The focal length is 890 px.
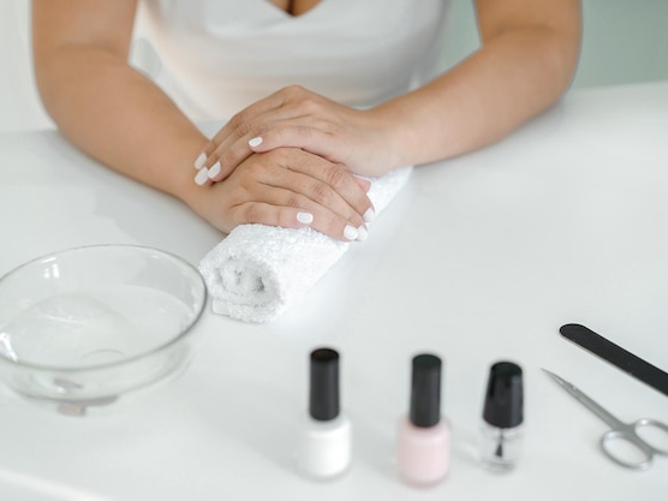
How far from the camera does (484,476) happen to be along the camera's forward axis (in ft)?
1.99

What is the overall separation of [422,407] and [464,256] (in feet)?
0.98

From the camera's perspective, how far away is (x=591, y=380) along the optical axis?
687 mm

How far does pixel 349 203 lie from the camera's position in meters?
0.86

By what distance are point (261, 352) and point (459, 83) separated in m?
0.46

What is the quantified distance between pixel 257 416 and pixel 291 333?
4.3 inches

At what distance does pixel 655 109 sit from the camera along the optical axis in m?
1.10

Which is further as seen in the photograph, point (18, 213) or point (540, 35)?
point (540, 35)

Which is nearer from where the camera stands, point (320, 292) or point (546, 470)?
point (546, 470)

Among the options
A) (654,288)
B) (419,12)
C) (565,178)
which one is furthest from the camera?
(419,12)

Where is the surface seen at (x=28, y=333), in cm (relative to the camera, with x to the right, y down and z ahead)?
(-24, 6, 69)

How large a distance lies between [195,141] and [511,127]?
37 centimetres

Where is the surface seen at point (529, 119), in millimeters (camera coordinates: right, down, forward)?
(240, -161, 1096)

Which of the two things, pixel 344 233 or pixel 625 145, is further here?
pixel 625 145

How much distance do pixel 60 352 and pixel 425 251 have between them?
36cm

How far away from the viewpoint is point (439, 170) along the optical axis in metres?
1.02

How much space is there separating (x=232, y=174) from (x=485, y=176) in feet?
0.95

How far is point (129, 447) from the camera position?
24.9 inches

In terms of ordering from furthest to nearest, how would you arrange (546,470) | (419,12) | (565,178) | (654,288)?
(419,12)
(565,178)
(654,288)
(546,470)

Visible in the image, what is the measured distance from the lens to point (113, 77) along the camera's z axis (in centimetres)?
106

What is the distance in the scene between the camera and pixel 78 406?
629 mm

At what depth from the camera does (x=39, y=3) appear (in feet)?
3.72

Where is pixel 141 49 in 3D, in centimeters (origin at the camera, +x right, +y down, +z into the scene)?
(-31, -33, 145)
